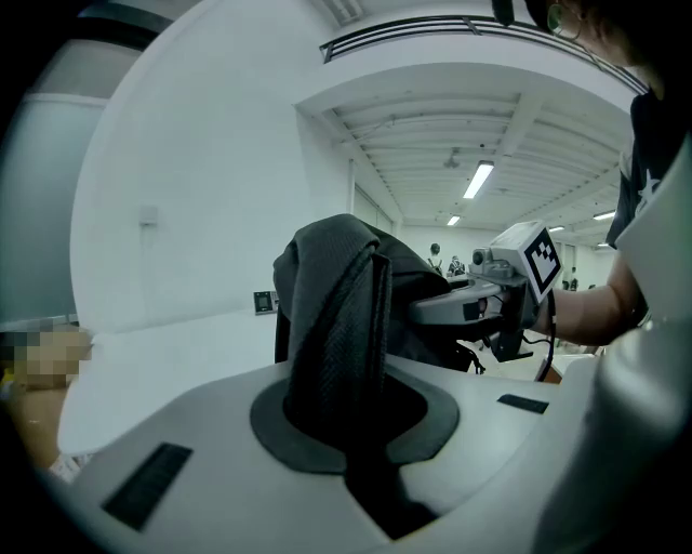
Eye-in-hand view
How much further away from here is the surface at x=424, y=227 than the surface at x=255, y=173? I need it in millimetres. Number only.

4524

depth of the surface at x=464, y=188
I need it in millimetres. Number only.

2796

Distance of the surface at x=218, y=152 from the lens? I need it in millimetres. Number only.

664

